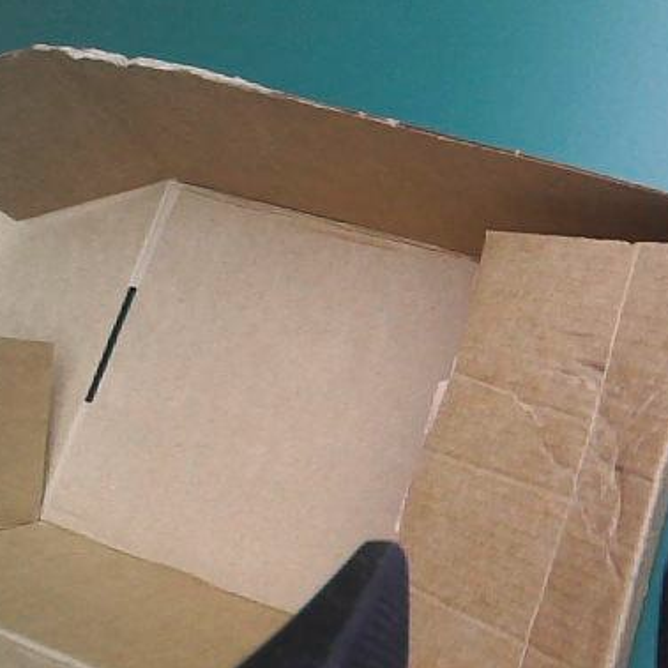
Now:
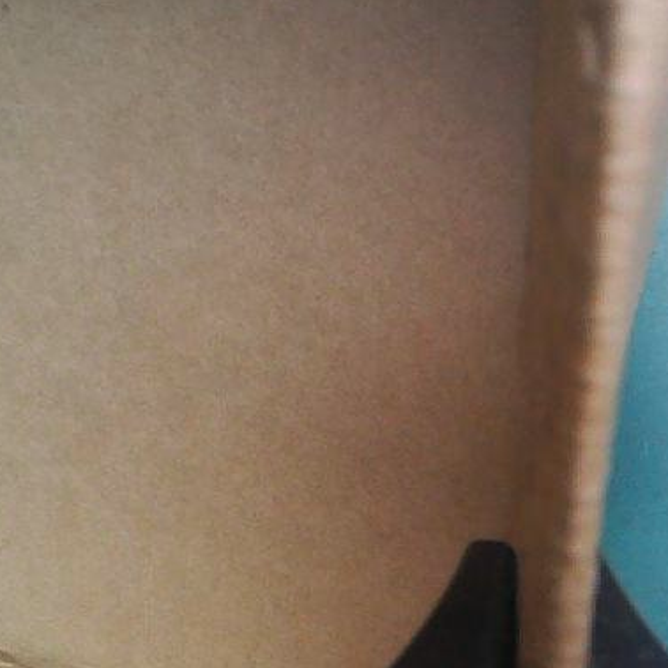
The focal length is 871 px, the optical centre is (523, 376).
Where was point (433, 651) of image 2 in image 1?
on the gripper
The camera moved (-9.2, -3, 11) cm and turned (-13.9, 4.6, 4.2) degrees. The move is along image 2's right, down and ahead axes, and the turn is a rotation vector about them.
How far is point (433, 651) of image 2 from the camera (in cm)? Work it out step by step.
Same point in image 1: it moves with the camera, so can't triangulate
Depth by eye ≈ 8.8 cm
